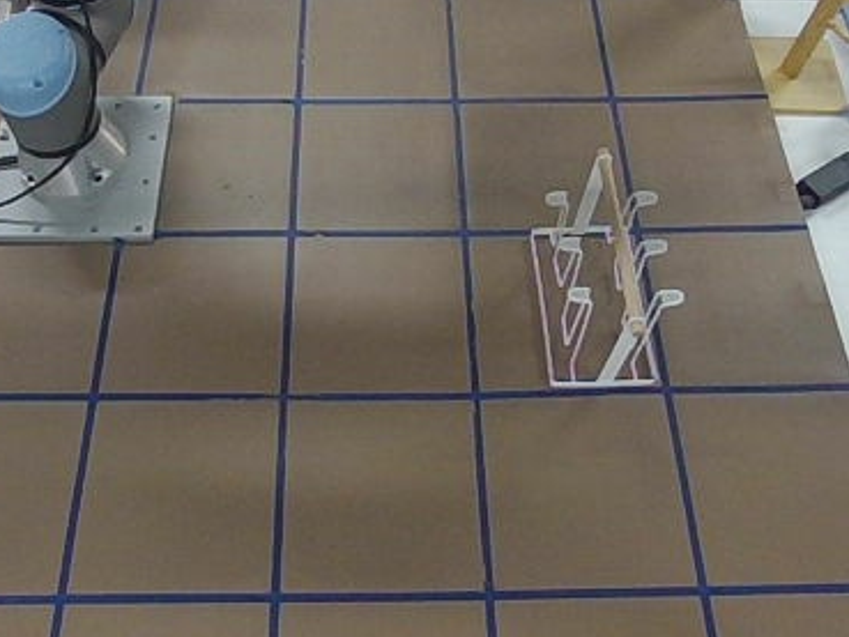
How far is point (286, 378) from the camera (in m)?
1.076
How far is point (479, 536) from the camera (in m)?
0.977
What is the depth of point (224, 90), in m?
1.311
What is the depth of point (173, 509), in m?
0.996
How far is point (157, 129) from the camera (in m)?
1.257
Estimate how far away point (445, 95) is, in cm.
130.2
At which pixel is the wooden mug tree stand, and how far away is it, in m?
(806, 74), 1.400 m
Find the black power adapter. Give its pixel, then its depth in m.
(822, 185), 1.284 m
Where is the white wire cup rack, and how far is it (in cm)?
(601, 318), 110.6 cm
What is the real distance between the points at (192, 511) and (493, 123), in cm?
70.2
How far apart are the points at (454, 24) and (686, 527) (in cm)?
84.2
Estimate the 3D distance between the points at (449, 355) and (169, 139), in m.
0.531
